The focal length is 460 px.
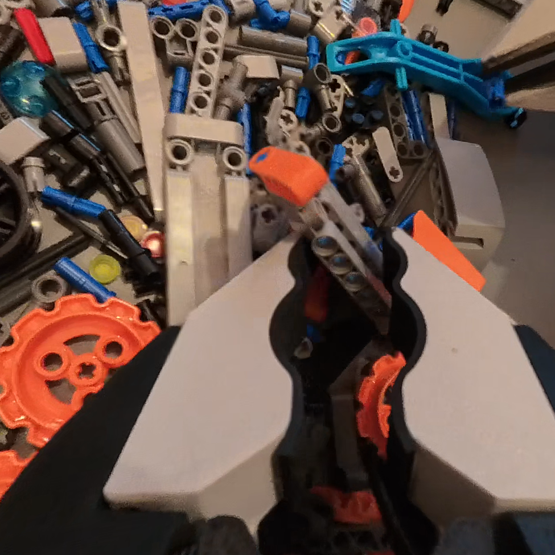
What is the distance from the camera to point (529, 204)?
0.660 ft

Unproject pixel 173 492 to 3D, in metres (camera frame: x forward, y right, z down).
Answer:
(0.067, -0.013, 0.030)

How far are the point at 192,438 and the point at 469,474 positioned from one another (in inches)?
1.65

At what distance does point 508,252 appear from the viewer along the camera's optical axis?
0.634 ft

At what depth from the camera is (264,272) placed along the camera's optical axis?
0.371 feet

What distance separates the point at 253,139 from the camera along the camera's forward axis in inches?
6.27

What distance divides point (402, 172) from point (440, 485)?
0.435ft

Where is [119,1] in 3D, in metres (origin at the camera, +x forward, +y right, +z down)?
(0.151, -0.045, -0.084)

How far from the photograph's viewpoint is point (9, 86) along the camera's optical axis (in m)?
0.144

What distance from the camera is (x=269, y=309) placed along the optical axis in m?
0.100

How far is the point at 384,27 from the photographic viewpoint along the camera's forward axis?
0.614 ft

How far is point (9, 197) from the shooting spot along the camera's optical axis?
5.05 inches

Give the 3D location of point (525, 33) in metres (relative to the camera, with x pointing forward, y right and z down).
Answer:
(0.111, 0.066, -0.064)

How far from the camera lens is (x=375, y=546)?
145 mm
